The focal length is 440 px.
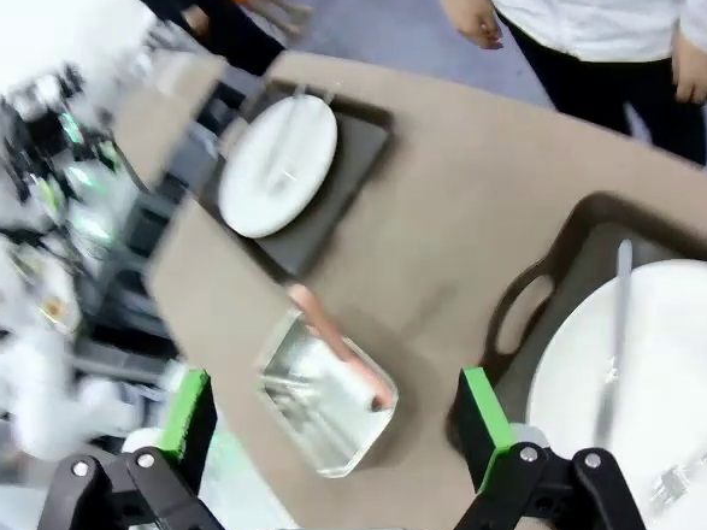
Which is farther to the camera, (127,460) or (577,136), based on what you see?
(577,136)

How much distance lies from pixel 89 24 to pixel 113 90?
80.4cm

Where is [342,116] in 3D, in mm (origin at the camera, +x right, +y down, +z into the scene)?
(-17, -234, 665)

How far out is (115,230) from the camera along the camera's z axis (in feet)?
5.461

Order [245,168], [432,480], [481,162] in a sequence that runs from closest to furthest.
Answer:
1. [432,480]
2. [481,162]
3. [245,168]

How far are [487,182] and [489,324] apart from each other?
0.163 m

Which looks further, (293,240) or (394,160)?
(293,240)

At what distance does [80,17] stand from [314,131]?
4.175 meters

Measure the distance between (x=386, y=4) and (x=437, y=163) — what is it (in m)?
2.297

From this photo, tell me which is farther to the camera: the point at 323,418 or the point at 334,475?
the point at 323,418

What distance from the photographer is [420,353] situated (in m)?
0.465

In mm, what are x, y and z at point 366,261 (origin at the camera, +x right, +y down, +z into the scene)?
(17, -4, 553)

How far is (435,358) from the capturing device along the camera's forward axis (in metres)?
0.452

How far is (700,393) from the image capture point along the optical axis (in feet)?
0.905

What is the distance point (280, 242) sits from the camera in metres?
0.664

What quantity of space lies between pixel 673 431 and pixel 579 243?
0.657ft

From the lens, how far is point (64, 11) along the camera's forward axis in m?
3.009

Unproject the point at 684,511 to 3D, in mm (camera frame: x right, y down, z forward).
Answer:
(279, 205, 247)

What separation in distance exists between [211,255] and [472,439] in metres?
0.731

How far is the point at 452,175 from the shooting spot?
511 millimetres

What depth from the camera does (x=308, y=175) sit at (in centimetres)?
64.7

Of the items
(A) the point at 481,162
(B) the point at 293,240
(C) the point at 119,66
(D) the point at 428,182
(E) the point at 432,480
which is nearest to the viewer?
(E) the point at 432,480

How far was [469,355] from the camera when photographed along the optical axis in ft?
1.409
